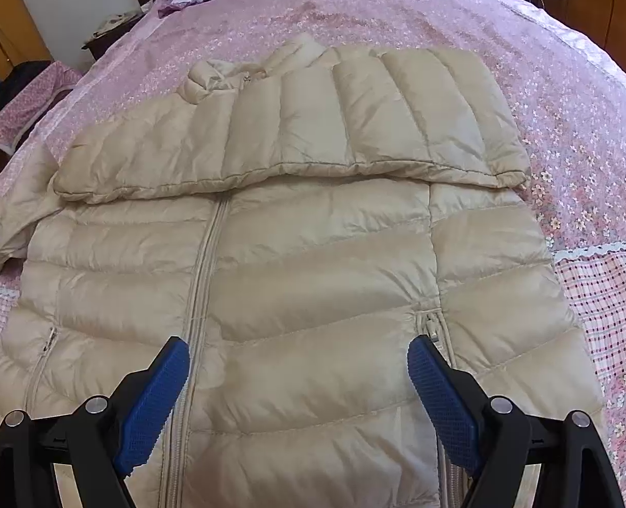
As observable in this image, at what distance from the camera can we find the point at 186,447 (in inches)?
4.65

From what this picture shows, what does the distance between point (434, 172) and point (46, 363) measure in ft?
0.959

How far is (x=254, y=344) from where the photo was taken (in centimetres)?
14.3

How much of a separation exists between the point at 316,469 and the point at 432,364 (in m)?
0.065

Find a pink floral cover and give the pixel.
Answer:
[605,140]

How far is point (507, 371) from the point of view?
0.376ft

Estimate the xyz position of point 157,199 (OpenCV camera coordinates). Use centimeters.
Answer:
(-12.4, -4.4, 22.9)

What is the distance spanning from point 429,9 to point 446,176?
2.004ft

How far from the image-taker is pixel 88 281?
18.7 centimetres

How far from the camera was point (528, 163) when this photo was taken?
0.179 meters

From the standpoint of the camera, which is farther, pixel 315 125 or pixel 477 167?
pixel 315 125

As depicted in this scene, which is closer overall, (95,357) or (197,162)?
(95,357)

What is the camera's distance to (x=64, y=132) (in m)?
0.438

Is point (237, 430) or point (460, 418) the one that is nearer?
point (460, 418)

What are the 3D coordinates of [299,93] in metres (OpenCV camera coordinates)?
(-0.010, -0.132, 0.235)

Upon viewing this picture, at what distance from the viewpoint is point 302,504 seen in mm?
99

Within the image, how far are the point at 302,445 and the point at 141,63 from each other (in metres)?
0.821

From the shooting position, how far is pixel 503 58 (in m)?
0.334

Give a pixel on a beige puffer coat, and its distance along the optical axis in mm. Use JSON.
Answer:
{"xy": [299, 252], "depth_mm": 170}
